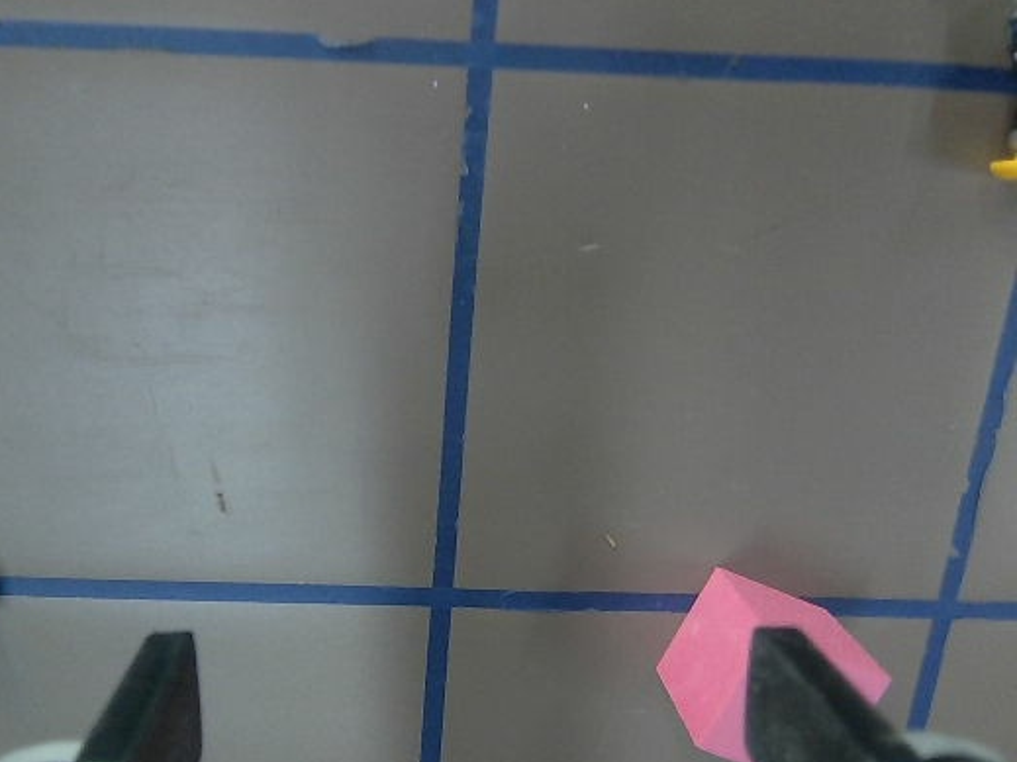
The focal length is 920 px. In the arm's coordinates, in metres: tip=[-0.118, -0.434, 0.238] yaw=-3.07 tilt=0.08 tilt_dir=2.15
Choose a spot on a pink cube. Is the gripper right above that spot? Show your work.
Pink cube: pixel (700, 666)
Spot straight below the gripper: (422, 363)
Offset right in the image ≈ 0.119 m
Offset up in the image ≈ -0.132 m
Image right, in the arm's axes = (cos(yaw), sin(yaw)) = (cos(-3.07), sin(-3.07)) = (-0.997, -0.072)
Image up, in the arm's axes = (-sin(yaw), cos(yaw)) = (0.072, -0.997)
Move = offset right × image right + offset up × image up = 0.119 × (-0.997, -0.072) + (-0.132) × (0.072, -0.997) = (-0.128, 0.123) m
Goal = tip + move = (-0.118, -0.434) + (-0.128, 0.123) = (-0.246, -0.311) m
Distance to move = √((-0.128)² + 0.123²) = 0.178 m
Lined up (within 0.02 m)? 0.178 ≥ 0.02, so no
